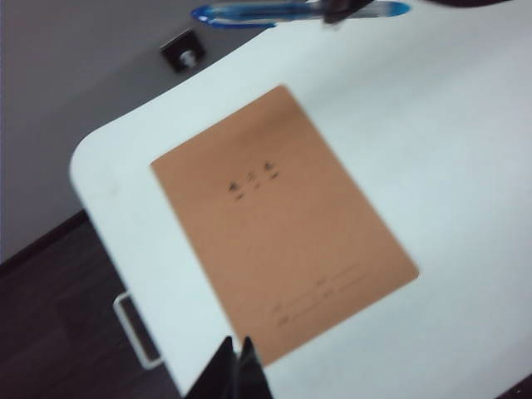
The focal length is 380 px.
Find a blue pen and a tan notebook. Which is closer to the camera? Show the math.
Blue pen: at (253, 14), depth ≈ 21.8 cm
Tan notebook: at (296, 253), depth ≈ 37.1 cm
Comparison: 21.8 < 37.1
Answer: blue pen
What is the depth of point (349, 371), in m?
0.334
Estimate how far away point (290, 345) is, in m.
0.349
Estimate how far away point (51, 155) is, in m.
0.928
